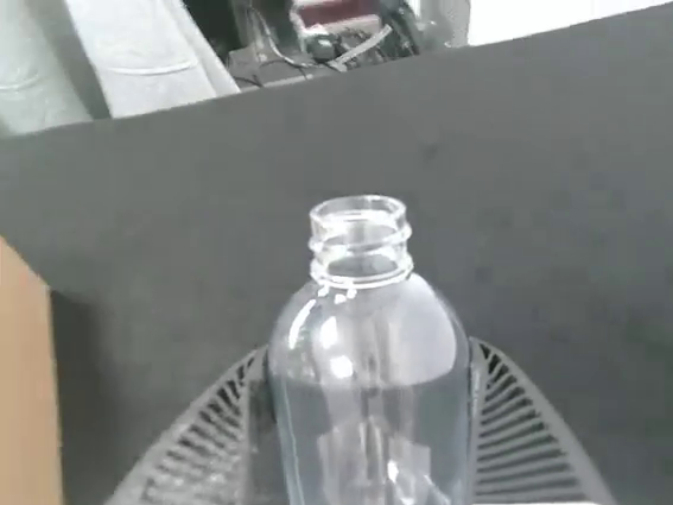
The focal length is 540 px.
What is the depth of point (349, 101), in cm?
37.5
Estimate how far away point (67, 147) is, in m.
0.369
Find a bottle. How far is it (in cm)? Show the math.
Position in the image: (368, 367)
Endpoints: (271, 383), (468, 383)
Size in pixels = 468 - 271 = 197 px
True size ≈ 4.3 cm
Distance = focal length × true size / size in pixels = 540 × 4.3 / 197 = 11.8 cm
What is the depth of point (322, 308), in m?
0.113
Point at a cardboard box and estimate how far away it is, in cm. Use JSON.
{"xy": [30, 450], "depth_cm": 22.8}
